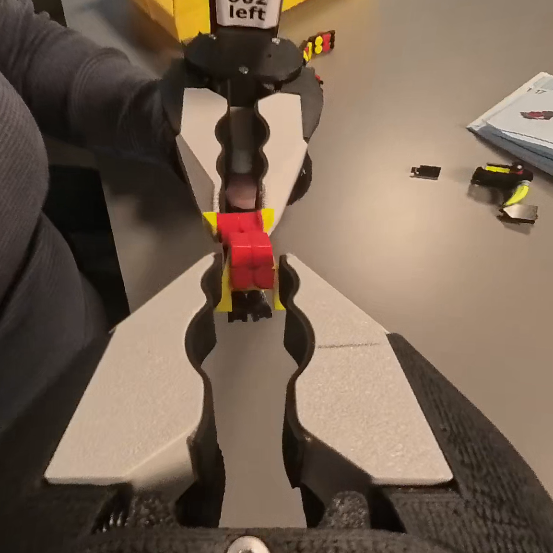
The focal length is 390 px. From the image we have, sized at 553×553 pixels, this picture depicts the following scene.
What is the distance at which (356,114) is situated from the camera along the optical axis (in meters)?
0.378

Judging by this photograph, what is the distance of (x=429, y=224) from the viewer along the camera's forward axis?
31.3 cm

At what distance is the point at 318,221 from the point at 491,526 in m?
0.276

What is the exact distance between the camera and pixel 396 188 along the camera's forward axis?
333mm

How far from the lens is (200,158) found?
0.191m

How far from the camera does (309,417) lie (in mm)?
74

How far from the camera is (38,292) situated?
286 mm

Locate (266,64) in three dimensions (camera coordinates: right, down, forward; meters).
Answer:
(-0.007, -0.125, 0.236)

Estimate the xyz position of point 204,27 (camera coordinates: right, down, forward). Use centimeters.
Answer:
(-7.8, -26.1, 41.6)

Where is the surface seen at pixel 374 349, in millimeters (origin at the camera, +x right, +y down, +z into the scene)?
(23, 17, 91)

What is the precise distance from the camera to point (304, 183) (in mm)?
246

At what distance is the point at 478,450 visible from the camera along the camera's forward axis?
6.9 cm

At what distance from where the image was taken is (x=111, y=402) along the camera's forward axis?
7.4cm
